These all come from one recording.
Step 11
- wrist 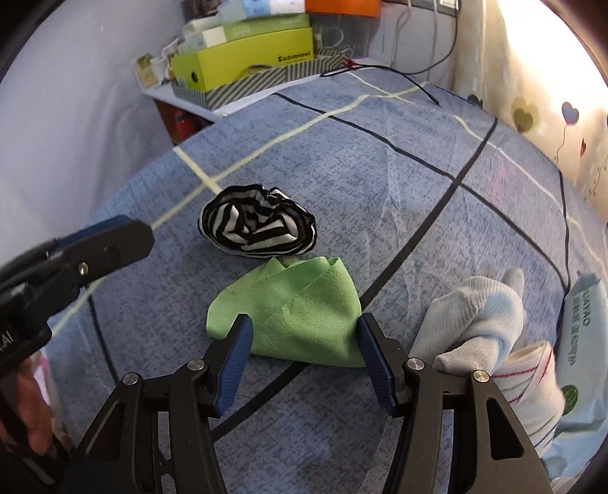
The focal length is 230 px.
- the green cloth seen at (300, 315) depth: 11.6 cm.
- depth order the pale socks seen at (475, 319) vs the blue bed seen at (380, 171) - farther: The blue bed.
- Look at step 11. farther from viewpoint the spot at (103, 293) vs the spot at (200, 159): The spot at (200, 159).
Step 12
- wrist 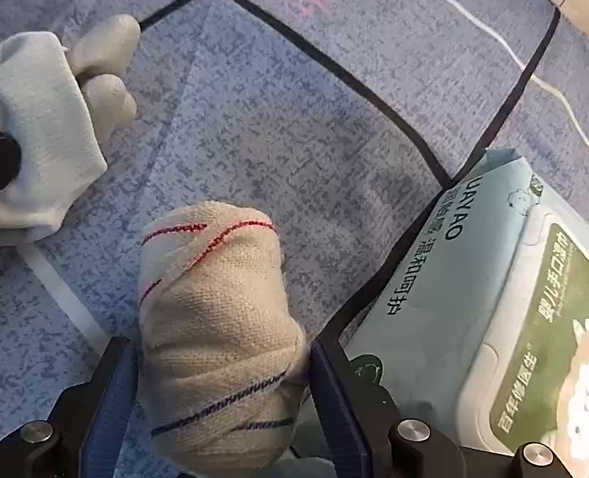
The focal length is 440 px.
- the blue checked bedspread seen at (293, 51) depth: 20.4 cm.
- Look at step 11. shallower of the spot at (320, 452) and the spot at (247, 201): The spot at (320, 452).
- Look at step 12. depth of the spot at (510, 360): 9.9 cm.
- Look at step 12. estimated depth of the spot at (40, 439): 6.6 cm.
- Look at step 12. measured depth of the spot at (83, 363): 13.2 cm.
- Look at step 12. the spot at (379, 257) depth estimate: 17.5 cm.
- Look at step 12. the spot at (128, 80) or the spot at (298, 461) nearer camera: The spot at (298, 461).
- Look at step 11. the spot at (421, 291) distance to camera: 13.2 cm.
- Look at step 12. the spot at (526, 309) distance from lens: 10.8 cm.
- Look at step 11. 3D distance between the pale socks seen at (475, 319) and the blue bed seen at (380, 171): 14.5 cm.
